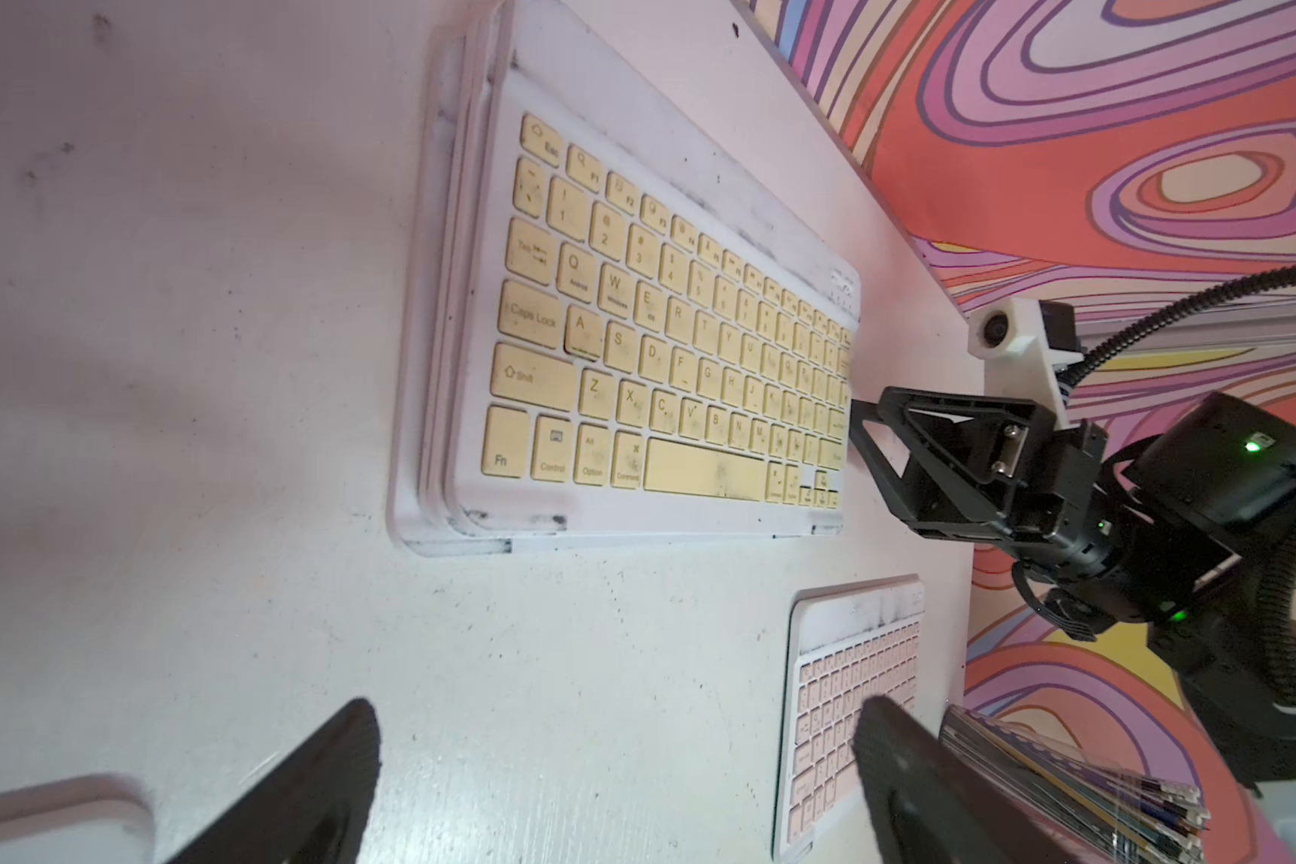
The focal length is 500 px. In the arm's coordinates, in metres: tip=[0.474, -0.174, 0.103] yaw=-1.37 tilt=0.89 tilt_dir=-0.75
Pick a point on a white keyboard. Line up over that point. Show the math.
White keyboard: at (636, 402)
Spot straight below the gripper: (424, 620)
Offset right in the picture ≈ 0.061 m
Offset up in the picture ≈ 0.064 m
Picture right, in the arm's axes = (cos(yaw), sin(yaw)) = (cos(-1.37), sin(-1.37)) = (0.199, -0.980)
Picture up, in the arm's axes = (-sin(yaw), cos(yaw)) = (0.980, 0.199)
Move = offset right × picture right + offset up × picture up = 0.061 × (0.199, -0.980) + 0.064 × (0.980, 0.199) = (0.075, -0.047) m
New position = tip + move = (0.474, -0.174) + (0.075, -0.047) = (0.549, -0.221) m
Distance to move = √(0.075² + (-0.047)²) = 0.089 m
Already lined up (within 0.02 m)? 0.089 ≥ 0.02, so no
